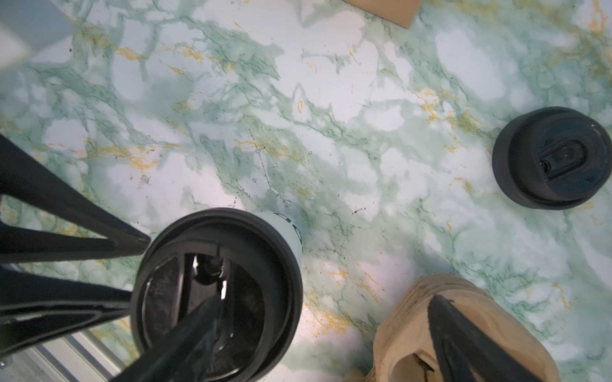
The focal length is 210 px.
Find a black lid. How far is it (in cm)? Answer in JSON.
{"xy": [553, 146], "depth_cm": 19.0}
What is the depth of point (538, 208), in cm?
20.8
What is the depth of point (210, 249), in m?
0.10
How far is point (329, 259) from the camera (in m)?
0.22
